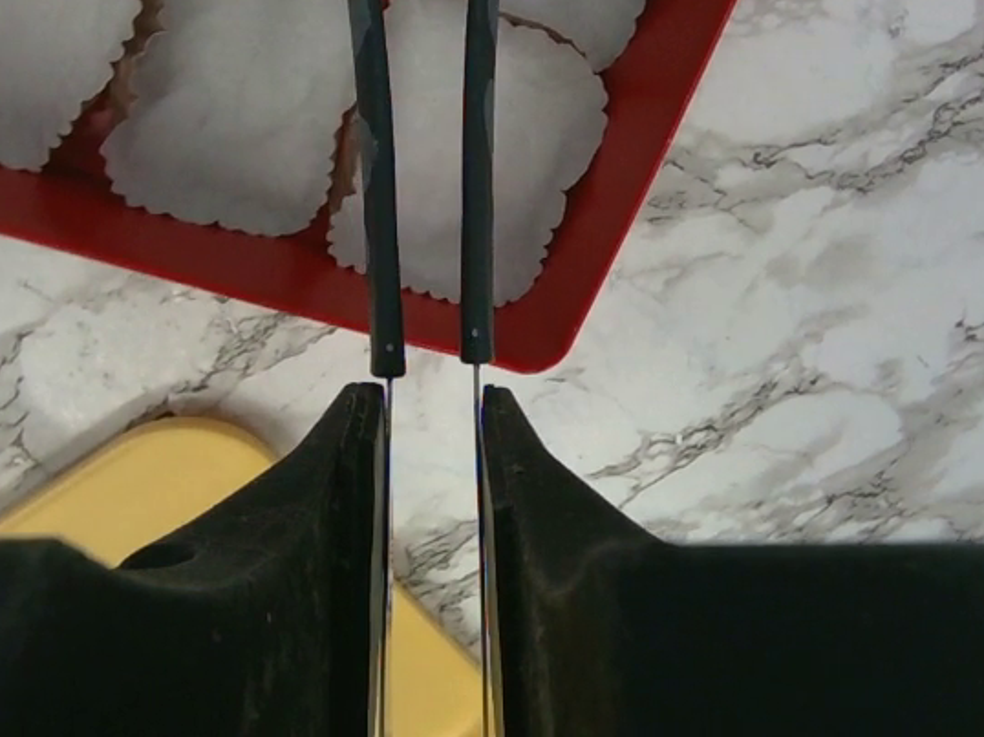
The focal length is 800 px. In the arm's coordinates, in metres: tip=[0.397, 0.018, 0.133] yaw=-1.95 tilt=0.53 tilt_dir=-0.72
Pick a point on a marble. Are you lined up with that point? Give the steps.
Marble: pixel (849, 375)
Going straight down, the gripper lands at: (379, 229)
Gap right in the picture: about 0.189 m
Gap up in the picture: about -0.077 m
Picture right, in the arm's axes = (cos(yaw), sin(yaw)) = (cos(-1.95), sin(-1.95)) = (-0.370, -0.929)
Picture up, in the arm's axes = (-sin(yaw), cos(yaw)) = (0.929, -0.370)
Move = gap right * picture right + gap up * picture up = 0.189 * (-0.370, -0.929) + (-0.077) * (0.929, -0.370) = (-0.141, -0.147) m
Goal = tip + move = (0.397, 0.018) + (-0.141, -0.147) = (0.256, -0.129) m
Length of the move = sqrt((-0.141)^2 + (-0.147)^2) = 0.204 m
Lined up (within 0.02 m)? 0.204 >= 0.02, so no
